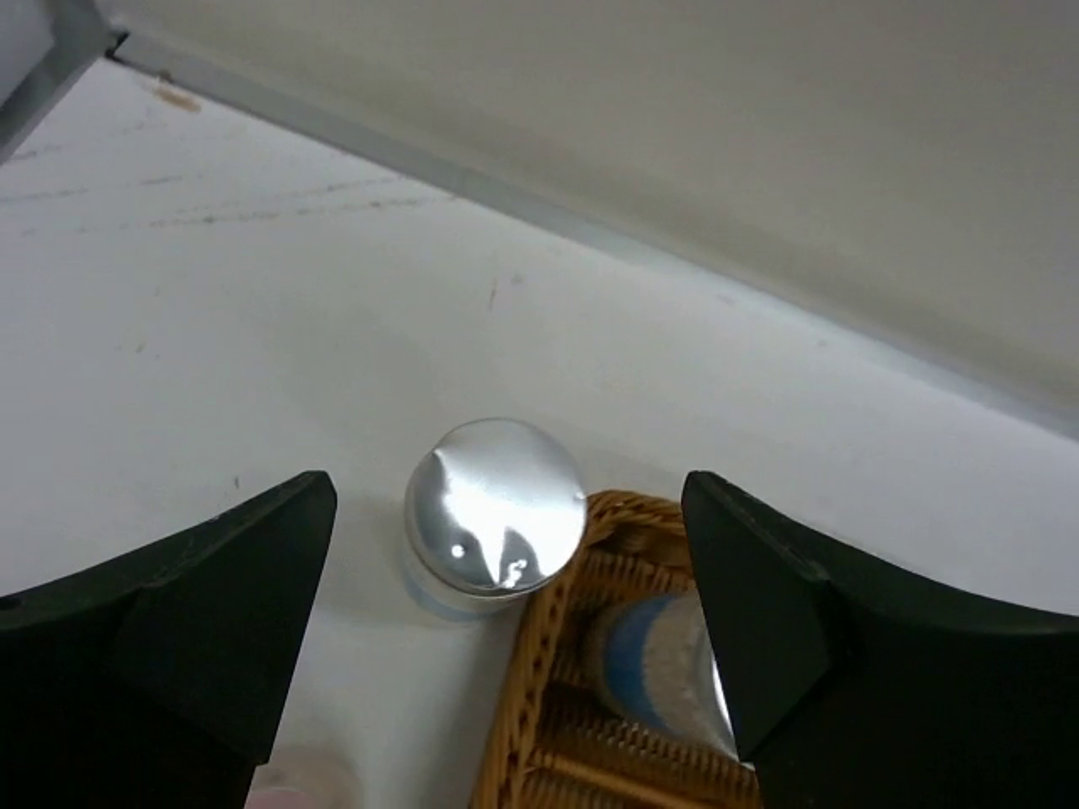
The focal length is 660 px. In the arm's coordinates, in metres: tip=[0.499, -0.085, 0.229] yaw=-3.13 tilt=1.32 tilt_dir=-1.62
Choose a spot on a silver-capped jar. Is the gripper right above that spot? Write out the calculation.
Silver-capped jar: at (496, 506)
Where the gripper would land: (465, 546)
Gap right in the image ≈ 0.009 m
Gap up in the image ≈ 0.013 m
Image right, in the arm's axes = (cos(yaw), sin(yaw)) = (cos(-3.13), sin(-3.13)) = (-1.000, -0.012)
Image up, in the arm's axes = (-sin(yaw), cos(yaw)) = (0.012, -1.000)
Move = gap right × image right + gap up × image up = 0.009 × (-1.000, -0.012) + 0.013 × (0.012, -1.000) = (-0.009, -0.013) m
Target = tip + move = (0.499, -0.085) + (-0.009, -0.013) = (0.490, -0.098) m
Length of the move = √((-0.009)² + (-0.013)²) = 0.016 m
Lined up (within 0.02 m)? 0.016 < 0.02, so yes
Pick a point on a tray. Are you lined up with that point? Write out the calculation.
Tray: at (638, 538)
Where the gripper would land: (465, 546)
Gap right in the image ≈ 0.102 m
Gap up in the image ≈ 0.034 m
Image right, in the arm's axes = (cos(yaw), sin(yaw)) = (cos(-3.13), sin(-3.13)) = (-1.000, -0.012)
Image up, in the arm's axes = (-sin(yaw), cos(yaw)) = (0.012, -1.000)
Move = gap right × image right + gap up × image up = 0.102 × (-1.000, -0.012) + 0.034 × (0.012, -1.000) = (-0.102, -0.035) m
Target = tip + move = (0.499, -0.085) + (-0.102, -0.035) = (0.397, -0.120) m
Length of the move = √((-0.102)² + (-0.035)²) = 0.108 m
Lined up (within 0.02 m)? 0.108 ≥ 0.02, so no
